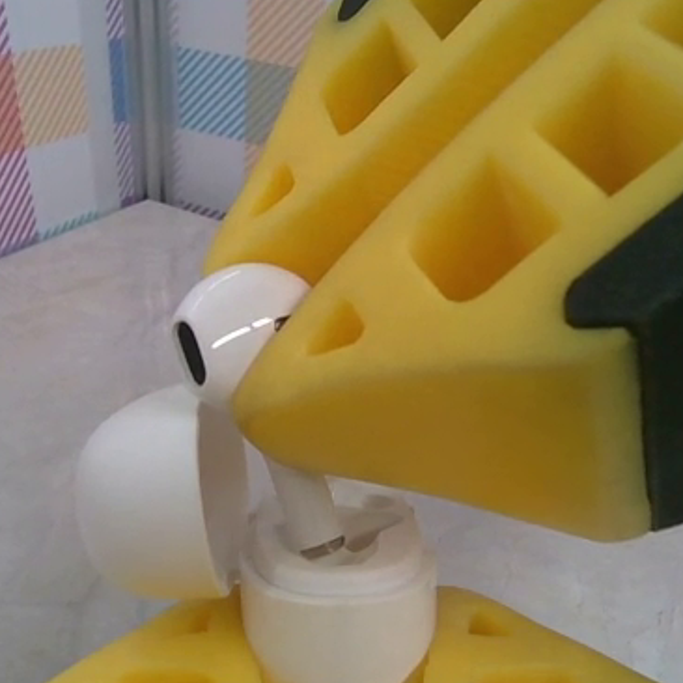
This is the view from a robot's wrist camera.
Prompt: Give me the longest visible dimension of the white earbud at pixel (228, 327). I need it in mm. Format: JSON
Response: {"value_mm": 13}

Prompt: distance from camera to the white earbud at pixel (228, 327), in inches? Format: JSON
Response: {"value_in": 2.7}

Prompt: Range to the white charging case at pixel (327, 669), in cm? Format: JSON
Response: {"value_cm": 6.7}

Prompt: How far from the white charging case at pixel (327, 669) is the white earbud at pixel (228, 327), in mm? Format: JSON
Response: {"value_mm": 33}

